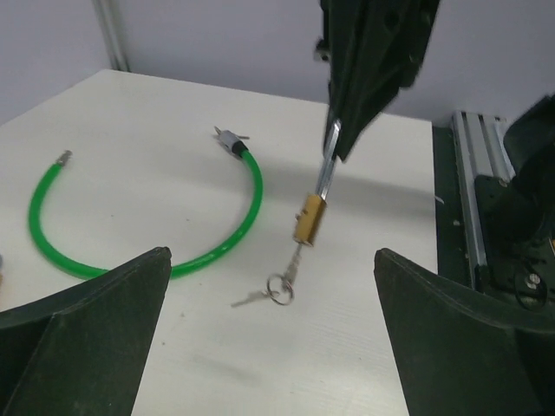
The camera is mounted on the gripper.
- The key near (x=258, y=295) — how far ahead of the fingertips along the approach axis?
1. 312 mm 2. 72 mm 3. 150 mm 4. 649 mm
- 2
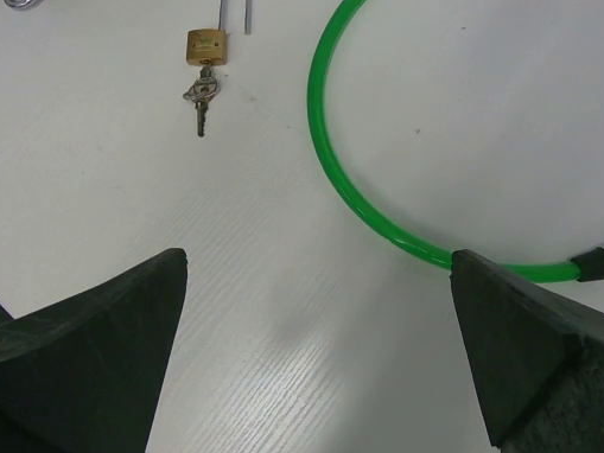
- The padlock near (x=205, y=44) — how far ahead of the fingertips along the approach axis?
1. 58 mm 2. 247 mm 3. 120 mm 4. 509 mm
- 2
